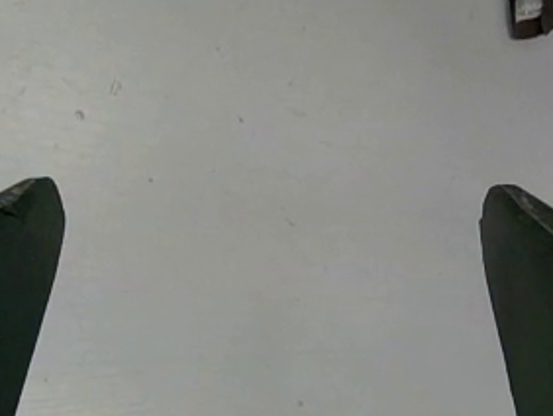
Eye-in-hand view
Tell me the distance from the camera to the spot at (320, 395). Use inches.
15.4
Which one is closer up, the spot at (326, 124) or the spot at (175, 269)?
spot at (175, 269)
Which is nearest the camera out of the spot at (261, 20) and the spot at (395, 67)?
spot at (261, 20)
